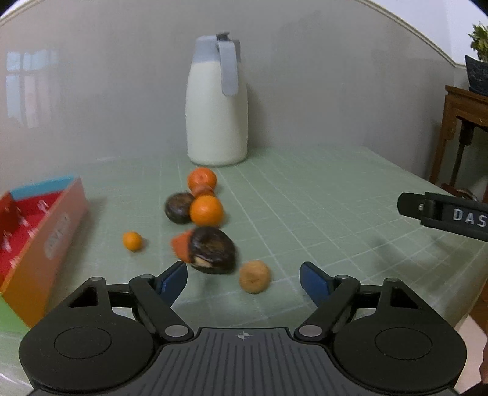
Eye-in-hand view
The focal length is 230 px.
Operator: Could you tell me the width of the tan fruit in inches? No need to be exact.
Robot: approximately 1 inch
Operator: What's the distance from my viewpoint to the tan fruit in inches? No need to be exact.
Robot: approximately 7 inches
